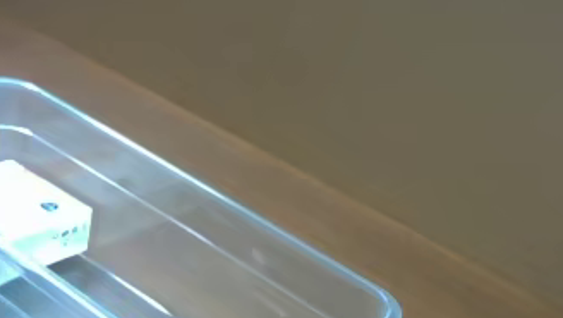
Could you estimate how far the point at (189, 308) is from the camera? No need to be exact.
393 millimeters

Tell me which of the point at (393, 205) and the point at (23, 112) is more distant from the lens.
the point at (393, 205)

How far off is the point at (393, 248) from whoever took this picture? No need to be exact.
579 millimeters

How far is the point at (325, 45) from where the picture was taken? No need to be exact.
640 millimeters

Tell me the distance between the camera and the point at (423, 184). No need to be exact.
616 millimeters

Report the point-to-point distance between the point at (325, 45) and the point at (189, 308). No need to be exact.
357 millimeters

From where this photo was taken, how far away is the point at (314, 98)? No need to be exact.
662 millimeters

